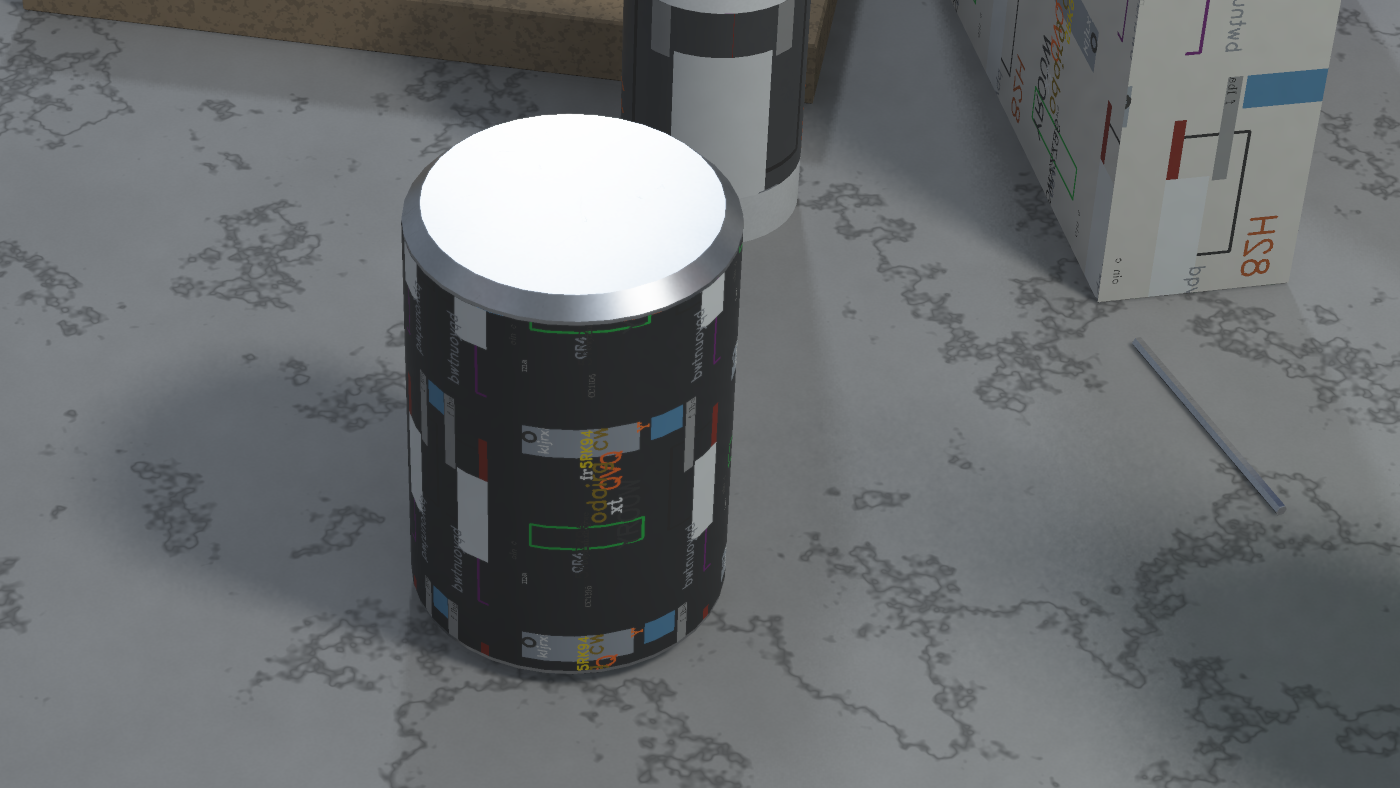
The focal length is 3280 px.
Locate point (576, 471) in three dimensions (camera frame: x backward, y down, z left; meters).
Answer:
(-0.708, 0.017, 0.027)

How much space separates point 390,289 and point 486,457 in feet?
0.523

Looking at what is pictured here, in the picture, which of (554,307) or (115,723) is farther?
(115,723)

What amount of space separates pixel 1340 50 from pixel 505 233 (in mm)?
359

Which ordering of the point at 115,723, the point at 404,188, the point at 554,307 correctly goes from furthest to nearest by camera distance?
1. the point at 404,188
2. the point at 115,723
3. the point at 554,307

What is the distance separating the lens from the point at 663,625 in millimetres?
748

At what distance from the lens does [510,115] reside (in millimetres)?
925

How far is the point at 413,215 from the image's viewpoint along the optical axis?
0.705 m

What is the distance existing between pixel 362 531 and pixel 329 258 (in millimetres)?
109

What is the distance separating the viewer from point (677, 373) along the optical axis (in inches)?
27.64

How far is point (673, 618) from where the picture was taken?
74.9cm

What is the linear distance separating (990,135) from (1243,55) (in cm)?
11.6

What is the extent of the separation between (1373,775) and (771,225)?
0.238 meters

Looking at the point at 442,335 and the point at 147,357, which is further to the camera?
the point at 147,357

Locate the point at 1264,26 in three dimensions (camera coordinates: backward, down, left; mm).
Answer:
(-820, -92, -141)

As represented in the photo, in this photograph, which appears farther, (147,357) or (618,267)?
(147,357)

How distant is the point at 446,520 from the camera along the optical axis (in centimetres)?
73.3

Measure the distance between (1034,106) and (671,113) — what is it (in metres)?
0.110

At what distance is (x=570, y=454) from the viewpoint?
2.314 feet

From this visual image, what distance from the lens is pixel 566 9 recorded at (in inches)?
36.67

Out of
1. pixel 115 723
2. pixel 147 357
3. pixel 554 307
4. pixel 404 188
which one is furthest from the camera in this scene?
pixel 404 188

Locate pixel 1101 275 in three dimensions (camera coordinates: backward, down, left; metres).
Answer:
(-0.861, -0.031, -0.105)

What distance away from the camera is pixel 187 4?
0.947m
